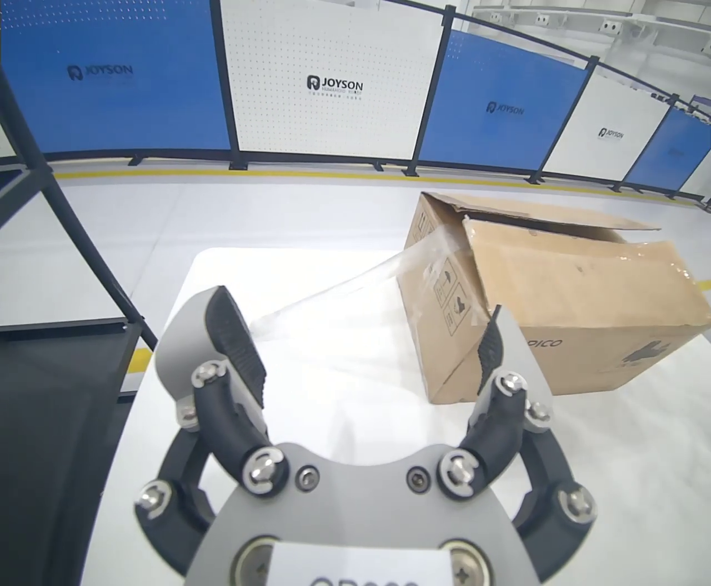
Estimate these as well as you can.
The depth of pixel column 196, row 286 is 16 in.
Along the camera's viewing axis, pixel column 566, row 240 is 11 in out.
The box seen at column 555, row 299 is at a depth of 9 in.
Of the pair pixel column 430, row 374 and pixel column 121, row 173, the one farther out is pixel column 121, row 173.
